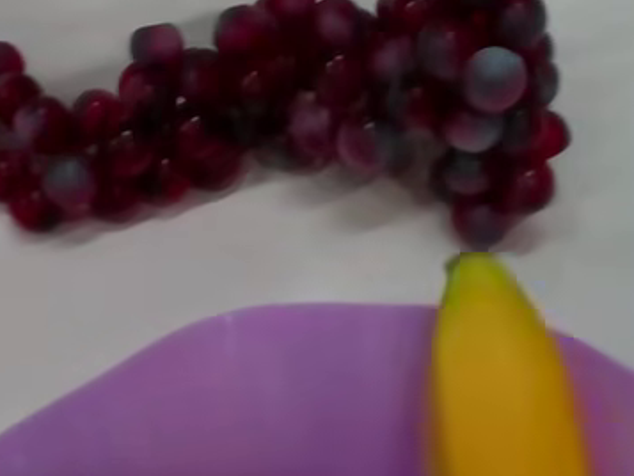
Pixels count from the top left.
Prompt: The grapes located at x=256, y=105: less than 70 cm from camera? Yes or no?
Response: Yes.

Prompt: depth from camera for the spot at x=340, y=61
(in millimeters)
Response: Estimated at 361 mm.

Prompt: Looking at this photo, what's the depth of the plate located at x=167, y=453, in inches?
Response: Looks like 10.6 in.

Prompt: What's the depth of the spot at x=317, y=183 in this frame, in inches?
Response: Around 15.1 in.

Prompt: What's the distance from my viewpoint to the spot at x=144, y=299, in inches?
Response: The depth is 13.6 in.

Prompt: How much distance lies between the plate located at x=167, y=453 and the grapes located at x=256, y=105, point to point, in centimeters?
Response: Straight line: 14.1 cm.

